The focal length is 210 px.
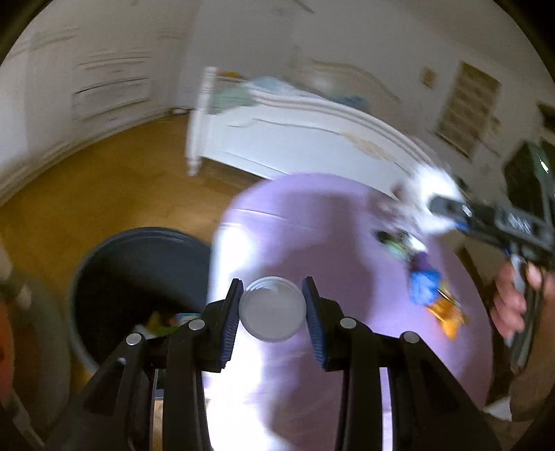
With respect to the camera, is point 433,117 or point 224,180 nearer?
point 224,180

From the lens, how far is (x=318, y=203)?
1.121 ft

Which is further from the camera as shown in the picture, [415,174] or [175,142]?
[175,142]

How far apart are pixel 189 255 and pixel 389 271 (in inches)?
12.64

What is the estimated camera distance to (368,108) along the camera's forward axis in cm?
238.0

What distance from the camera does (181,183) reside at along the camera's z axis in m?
1.176

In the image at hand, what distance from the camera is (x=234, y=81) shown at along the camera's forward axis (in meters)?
1.886

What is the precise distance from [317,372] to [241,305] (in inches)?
4.25

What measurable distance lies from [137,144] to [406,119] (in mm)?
3271

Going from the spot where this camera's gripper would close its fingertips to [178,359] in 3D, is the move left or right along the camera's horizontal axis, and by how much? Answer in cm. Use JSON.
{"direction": "left", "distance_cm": 3.1}

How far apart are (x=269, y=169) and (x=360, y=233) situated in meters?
0.932

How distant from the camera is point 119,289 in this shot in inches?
12.47

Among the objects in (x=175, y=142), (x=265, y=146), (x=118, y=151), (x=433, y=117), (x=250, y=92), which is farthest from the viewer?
(x=433, y=117)

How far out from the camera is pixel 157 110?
1.847 metres

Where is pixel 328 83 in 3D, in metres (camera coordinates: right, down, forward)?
(0.757, -2.013, 2.336)

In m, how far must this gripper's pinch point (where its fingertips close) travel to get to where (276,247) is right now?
0.109

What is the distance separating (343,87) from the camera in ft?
7.601

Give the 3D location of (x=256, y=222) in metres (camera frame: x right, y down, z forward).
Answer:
(-0.019, -0.011, 0.253)

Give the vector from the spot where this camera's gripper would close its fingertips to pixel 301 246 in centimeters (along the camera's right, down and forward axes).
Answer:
(3.5, -1.7, 12.6)

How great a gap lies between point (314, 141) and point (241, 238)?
3.105ft

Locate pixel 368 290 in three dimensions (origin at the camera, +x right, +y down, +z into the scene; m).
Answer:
(0.119, 0.073, 0.239)

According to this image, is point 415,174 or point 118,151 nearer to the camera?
point 415,174

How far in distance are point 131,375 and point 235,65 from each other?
9.816ft

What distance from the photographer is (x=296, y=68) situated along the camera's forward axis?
2306 millimetres

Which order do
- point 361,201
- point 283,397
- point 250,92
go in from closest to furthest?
point 283,397 < point 361,201 < point 250,92

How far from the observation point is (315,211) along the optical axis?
1.061 feet

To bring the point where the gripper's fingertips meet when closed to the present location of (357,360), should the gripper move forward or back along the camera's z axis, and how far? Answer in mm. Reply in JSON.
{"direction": "back", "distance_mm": 75}
